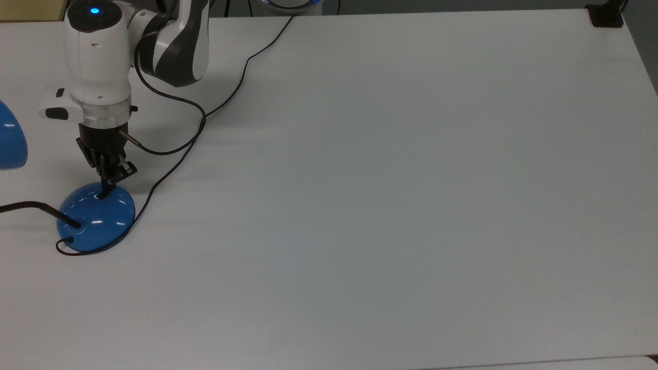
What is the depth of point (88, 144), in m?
0.746
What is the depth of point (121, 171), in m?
0.800
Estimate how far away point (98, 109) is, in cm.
68.7
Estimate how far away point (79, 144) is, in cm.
81.4
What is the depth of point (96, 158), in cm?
80.0
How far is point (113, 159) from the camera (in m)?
0.778
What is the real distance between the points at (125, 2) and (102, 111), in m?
0.175
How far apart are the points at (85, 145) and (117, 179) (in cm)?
8.2
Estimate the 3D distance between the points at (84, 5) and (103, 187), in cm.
35.1
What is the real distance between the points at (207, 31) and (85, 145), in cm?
27.3
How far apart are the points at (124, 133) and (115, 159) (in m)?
0.051
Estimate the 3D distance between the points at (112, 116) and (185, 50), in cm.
15.3
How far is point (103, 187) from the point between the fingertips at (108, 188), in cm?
1.4
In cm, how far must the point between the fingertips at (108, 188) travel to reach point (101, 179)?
3.2
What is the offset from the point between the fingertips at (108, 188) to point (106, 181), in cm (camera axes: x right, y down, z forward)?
1.0, -1.2, -2.8
